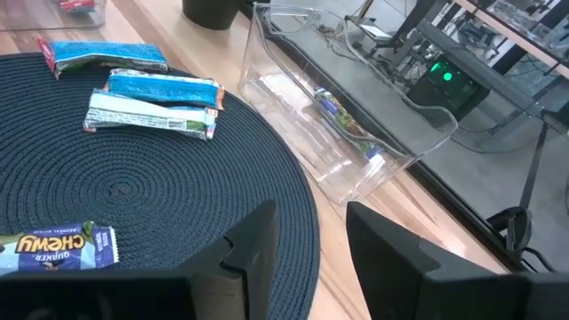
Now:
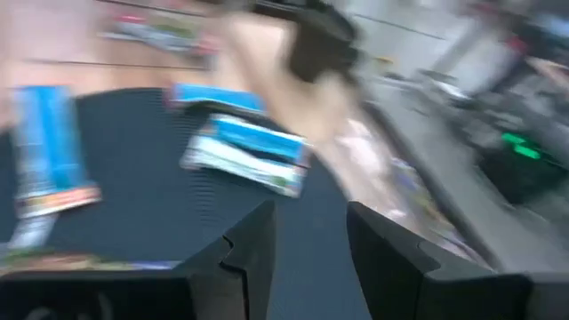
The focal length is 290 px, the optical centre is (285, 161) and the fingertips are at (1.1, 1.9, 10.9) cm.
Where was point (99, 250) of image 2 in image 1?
out of view
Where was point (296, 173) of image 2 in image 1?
[211, 116]
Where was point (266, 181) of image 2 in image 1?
[179, 128]
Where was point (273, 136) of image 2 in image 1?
[181, 83]
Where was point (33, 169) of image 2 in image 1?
out of view
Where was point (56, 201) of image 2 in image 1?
out of view
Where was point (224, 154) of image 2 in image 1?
[127, 108]
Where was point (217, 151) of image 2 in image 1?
[118, 107]
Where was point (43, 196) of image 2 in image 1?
out of view
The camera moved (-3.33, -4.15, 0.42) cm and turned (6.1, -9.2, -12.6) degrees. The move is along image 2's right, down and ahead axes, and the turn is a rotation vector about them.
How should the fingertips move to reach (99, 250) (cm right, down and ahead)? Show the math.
Same point in image 1: out of view, so can't triangulate
Depth by eye ≈ 21.7 cm
Right of the camera ≈ -14.1 cm
Down from the camera ≈ 6.7 cm
Offset = (right, down, depth) - fingertips = (-14.1, 6.7, 21.7) - (1.1, 1.9, 10.9) = (-15.2, 4.8, 10.8) cm
Between the fingers? no
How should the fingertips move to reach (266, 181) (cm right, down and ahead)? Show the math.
Same point in image 1: (179, 128)
Lens distortion: small
With the camera's turn undone = (179, 128) rotated by (-6.1, 9.2, 12.6) degrees = (236, 143)
Disparity in y = 143 - 181 = -38 px
Pixels from centre = 143 - 161 = -18 px
Depth = (focal length × move down - pixels from centre × move ahead) / disparity = (290 × (-4.15) - (-18) × 0.42) / (-38) = (-1203.5 - (-7.56)) / (-38) = -1195.94 / (-38) = 31.5 cm
Right of the camera = (x - centre x) × depth / focal length = (266 - 285) × 31.5 / 290 = -2.1 cm
Down from the camera = (y - centre y) × depth / focal length = (181 - 161) × 31.5 / 290 = 2.2 cm
Offset = (right, down, depth) - fingertips = (-2.1, 2.2, 31.5) - (1.1, 1.9, 10.9) = (-3.2, 0.3, 20.6) cm
Between the fingers? no
